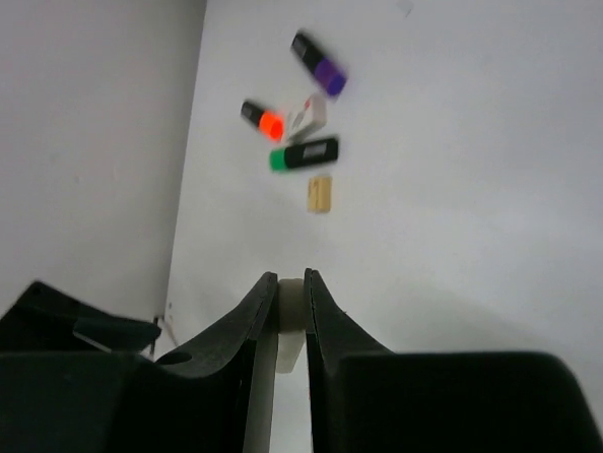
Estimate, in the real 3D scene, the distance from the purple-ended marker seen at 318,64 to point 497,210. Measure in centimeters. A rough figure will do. 22 centimeters
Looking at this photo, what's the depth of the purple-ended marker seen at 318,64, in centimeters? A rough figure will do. 38 centimeters
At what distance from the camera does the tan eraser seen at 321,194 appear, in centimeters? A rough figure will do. 38 centimeters
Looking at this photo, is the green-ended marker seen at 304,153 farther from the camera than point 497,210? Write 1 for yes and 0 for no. 1
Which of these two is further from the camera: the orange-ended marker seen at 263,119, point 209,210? point 209,210
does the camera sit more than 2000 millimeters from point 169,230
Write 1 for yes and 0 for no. 0
